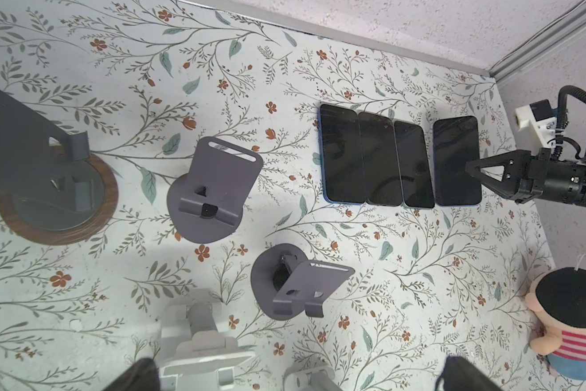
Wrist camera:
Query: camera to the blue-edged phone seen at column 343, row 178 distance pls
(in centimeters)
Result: 44.1 centimeters.
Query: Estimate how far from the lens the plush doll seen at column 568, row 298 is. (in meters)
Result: 0.501 meters.
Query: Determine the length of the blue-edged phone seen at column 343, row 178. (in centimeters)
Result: 14.5 centimeters.
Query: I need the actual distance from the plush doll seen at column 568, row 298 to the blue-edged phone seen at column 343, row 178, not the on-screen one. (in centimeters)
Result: 43.4 centimeters.
